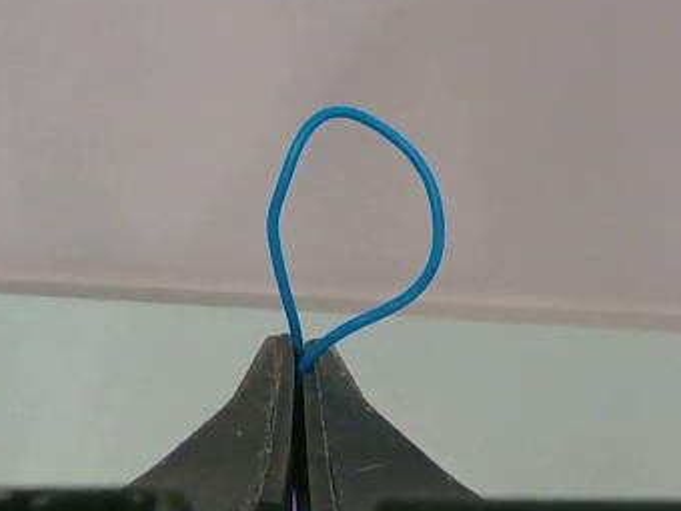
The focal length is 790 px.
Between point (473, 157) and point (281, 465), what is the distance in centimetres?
59.1

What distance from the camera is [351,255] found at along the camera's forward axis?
76.2 cm

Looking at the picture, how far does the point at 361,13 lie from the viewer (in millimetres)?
583

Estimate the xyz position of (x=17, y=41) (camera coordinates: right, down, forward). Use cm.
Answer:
(-27.2, -18.0, 64.7)

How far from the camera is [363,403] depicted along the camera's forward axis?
0.349 ft

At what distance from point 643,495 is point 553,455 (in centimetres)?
7.2

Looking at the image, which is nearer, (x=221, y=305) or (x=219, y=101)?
(x=219, y=101)

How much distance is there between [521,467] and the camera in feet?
2.078

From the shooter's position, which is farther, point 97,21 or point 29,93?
point 29,93

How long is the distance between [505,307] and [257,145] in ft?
0.936

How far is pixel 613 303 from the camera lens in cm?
75.2

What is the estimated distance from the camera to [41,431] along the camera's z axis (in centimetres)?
69.6

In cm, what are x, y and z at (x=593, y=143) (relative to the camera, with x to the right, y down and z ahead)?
(20.1, -8.9, 63.2)

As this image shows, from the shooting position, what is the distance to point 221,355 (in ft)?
2.445

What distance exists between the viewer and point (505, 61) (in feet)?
1.948

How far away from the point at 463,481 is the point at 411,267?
217 millimetres

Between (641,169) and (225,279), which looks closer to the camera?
(641,169)
